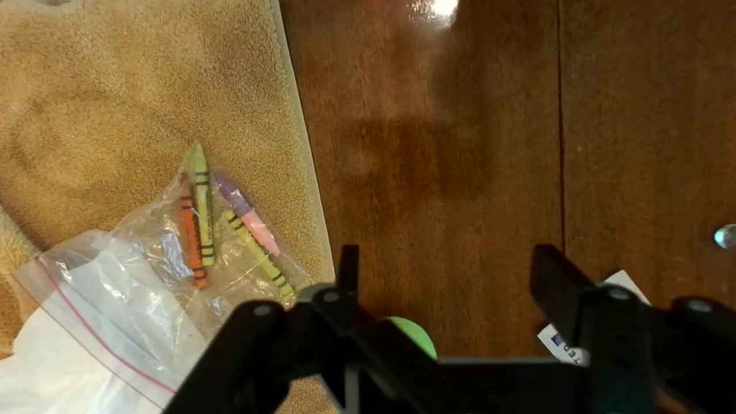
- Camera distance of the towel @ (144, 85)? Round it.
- The range from the camera to the towel @ (144, 85) is 11 in.
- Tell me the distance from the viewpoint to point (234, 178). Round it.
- Relative to the camera, point (234, 178) sits at a depth of 12 in.
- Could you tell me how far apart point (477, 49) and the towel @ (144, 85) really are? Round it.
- Between point (477, 49) and the towel @ (144, 85), the distance is 9 in.
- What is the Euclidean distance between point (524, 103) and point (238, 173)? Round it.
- From point (524, 103) to point (238, 173) it is 8 in.
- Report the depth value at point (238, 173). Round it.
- The estimated depth of point (238, 173) from the camera is 12 in.
